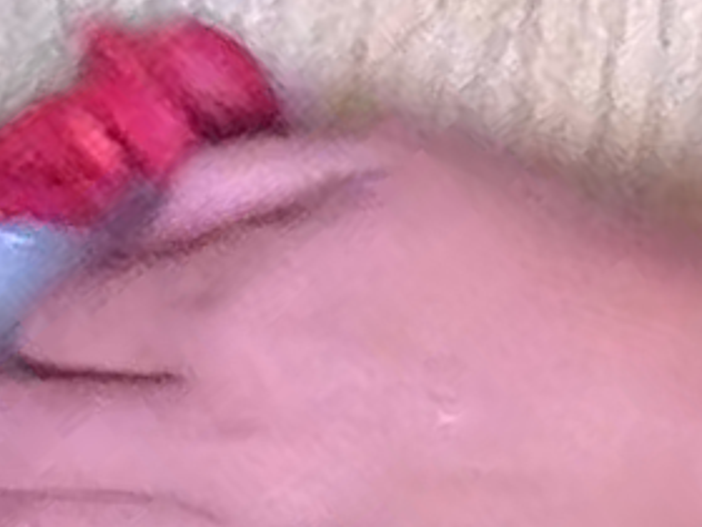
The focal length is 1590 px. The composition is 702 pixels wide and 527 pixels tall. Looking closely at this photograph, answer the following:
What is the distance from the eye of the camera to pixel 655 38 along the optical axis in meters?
0.343

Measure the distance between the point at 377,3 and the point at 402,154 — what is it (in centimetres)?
8.3

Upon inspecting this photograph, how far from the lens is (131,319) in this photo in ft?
0.827

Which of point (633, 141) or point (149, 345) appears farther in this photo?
point (633, 141)

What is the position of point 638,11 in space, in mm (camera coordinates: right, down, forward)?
(60, -53, 344)

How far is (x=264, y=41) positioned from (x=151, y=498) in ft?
0.393

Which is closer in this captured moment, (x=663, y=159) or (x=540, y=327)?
(x=540, y=327)

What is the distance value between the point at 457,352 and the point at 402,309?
0.034ft

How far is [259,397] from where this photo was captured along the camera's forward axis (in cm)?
23.9

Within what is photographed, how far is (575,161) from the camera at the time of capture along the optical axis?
13.08 inches

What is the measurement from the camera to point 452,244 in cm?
24.8

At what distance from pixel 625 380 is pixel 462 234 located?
32 mm

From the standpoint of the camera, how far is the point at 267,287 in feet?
0.797

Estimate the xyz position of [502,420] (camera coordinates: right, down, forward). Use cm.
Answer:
(2.2, 2.3, 24.2)

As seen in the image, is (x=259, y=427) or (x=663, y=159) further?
(x=663, y=159)

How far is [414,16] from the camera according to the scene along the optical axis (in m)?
0.338

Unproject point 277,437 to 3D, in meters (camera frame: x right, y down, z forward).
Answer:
(-0.011, 0.026, 0.239)

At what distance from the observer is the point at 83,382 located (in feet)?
0.816

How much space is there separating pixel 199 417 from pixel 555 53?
135 millimetres

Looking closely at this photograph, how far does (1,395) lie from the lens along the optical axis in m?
0.252
